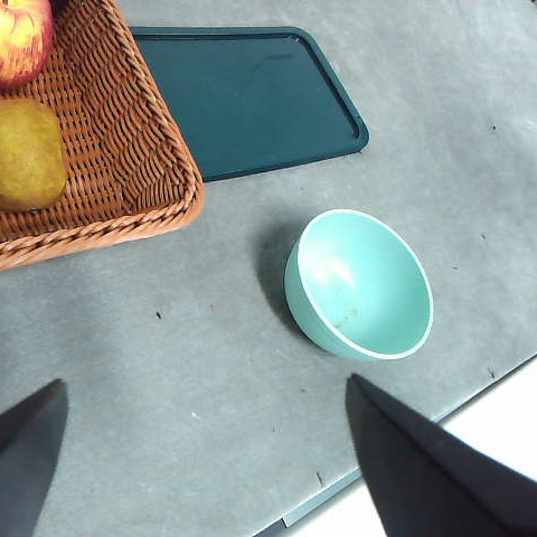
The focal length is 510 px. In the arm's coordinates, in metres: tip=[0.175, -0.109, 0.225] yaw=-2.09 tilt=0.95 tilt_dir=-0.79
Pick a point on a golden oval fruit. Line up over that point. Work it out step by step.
Golden oval fruit: at (18, 154)
Where the gripper would land: (81, 499)
Offset right in the image ≈ -0.071 m
Offset up in the image ≈ 0.176 m
Image right, in the arm's axes = (cos(yaw), sin(yaw)) = (cos(-2.09), sin(-2.09)) = (-0.496, -0.868)
Image up, in the arm's axes = (-sin(yaw), cos(yaw)) = (0.868, -0.496)
Move = offset right · image right + offset up · image up = -0.071 · (-0.496, -0.868) + 0.176 · (0.868, -0.496) = (0.188, -0.026) m
Target = tip + move = (0.175, -0.109) + (0.188, -0.026) = (0.363, -0.135) m
Distance to move = √(0.188² + (-0.026)²) = 0.190 m
Lined up already (within 0.02 m)? 0.190 ≥ 0.02, so no
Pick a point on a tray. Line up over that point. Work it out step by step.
Tray: at (251, 101)
Where the gripper would land: (81, 499)
Offset right in the image ≈ 0.113 m
Offset up in the image ≈ 0.354 m
Image right, in the arm's axes = (cos(yaw), sin(yaw)) = (cos(-2.09), sin(-2.09)) = (-0.496, -0.868)
Image up, in the arm's axes = (-sin(yaw), cos(yaw)) = (0.868, -0.496)
Move = offset right · image right + offset up · image up = 0.113 · (-0.496, -0.868) + 0.354 · (0.868, -0.496) = (0.251, -0.274) m
Target = tip + move = (0.175, -0.109) + (0.251, -0.274) = (0.426, -0.383) m
Distance to move = √(0.251² + (-0.274)²) = 0.372 m
Lined up already (within 0.02 m)? 0.372 ≥ 0.02, so no
